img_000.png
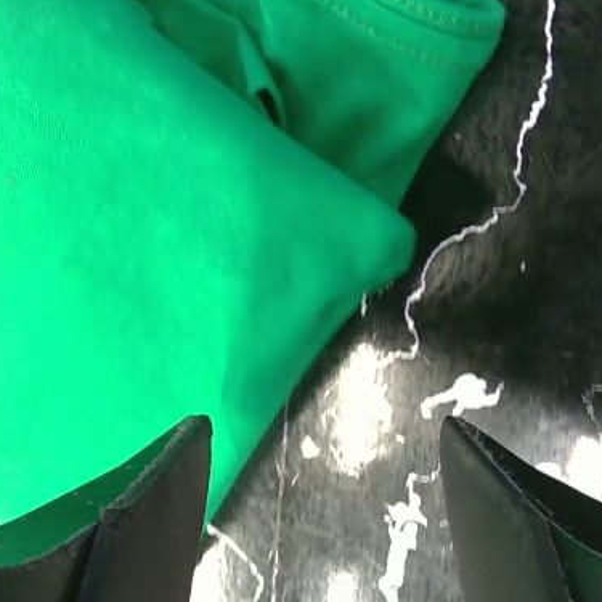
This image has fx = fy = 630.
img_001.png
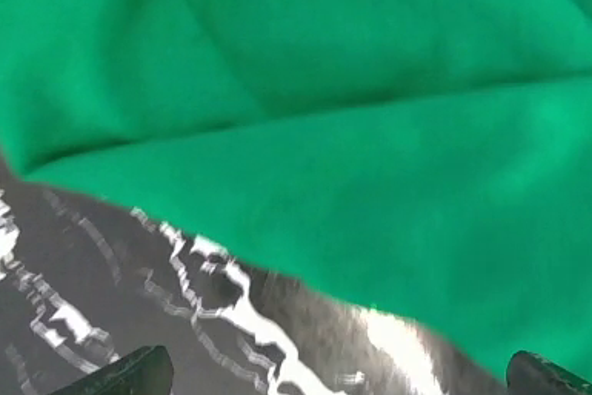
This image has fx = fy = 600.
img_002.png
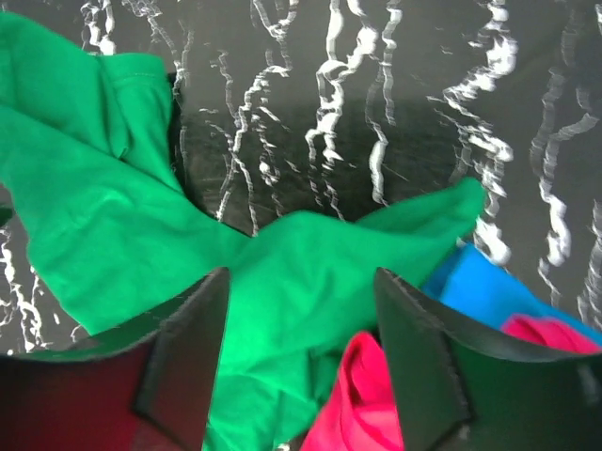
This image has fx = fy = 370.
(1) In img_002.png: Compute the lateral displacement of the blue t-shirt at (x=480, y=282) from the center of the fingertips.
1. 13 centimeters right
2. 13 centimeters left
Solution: 1
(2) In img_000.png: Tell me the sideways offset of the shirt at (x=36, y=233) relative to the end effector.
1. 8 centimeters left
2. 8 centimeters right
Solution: 1
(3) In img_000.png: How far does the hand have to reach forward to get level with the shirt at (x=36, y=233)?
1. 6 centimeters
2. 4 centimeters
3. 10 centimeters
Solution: 1
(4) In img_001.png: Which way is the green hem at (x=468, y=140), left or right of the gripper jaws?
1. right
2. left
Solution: 1
